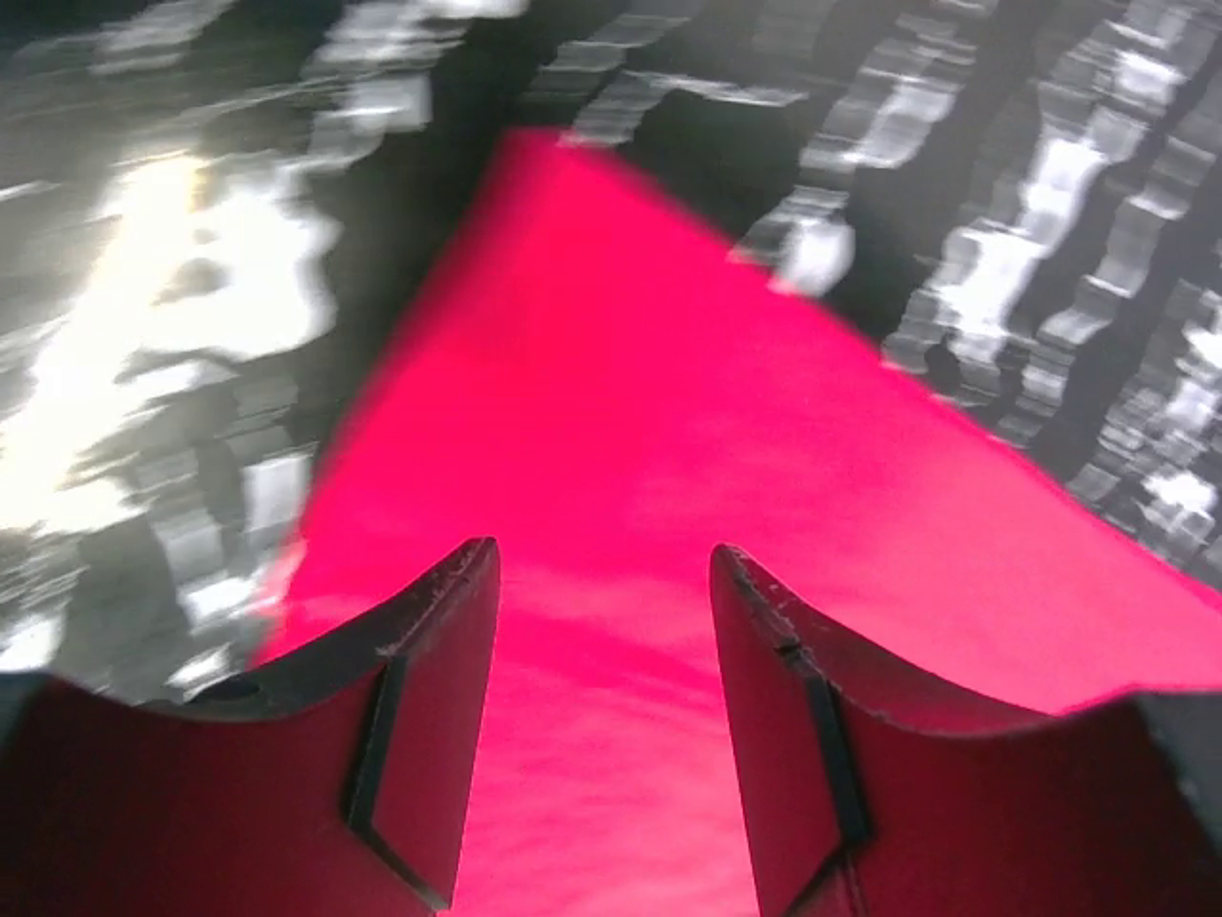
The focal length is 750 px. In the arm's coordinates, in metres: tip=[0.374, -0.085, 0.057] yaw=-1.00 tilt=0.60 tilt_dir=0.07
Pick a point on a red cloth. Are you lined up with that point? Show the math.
Red cloth: at (600, 400)
Where the gripper would land if lowered vertically: (551, 485)
Offset right in the picture ≈ 0.013 m
Offset up in the picture ≈ 0.022 m
Picture right, in the arm's axes = (cos(yaw), sin(yaw)) = (cos(-1.00), sin(-1.00)) = (0.540, -0.841)
Picture up, in the arm's axes = (-sin(yaw), cos(yaw)) = (0.841, 0.540)
Move = offset right × picture right + offset up × picture up = 0.013 × (0.540, -0.841) + 0.022 × (0.841, 0.540) = (0.026, 0.001) m
Goal = tip + move = (0.374, -0.085) + (0.026, 0.001) = (0.400, -0.084) m
Length of the move = √(0.026² + 0.001²) = 0.026 m
Lined up (within 0.02 m)? 0.026 ≥ 0.02, so no
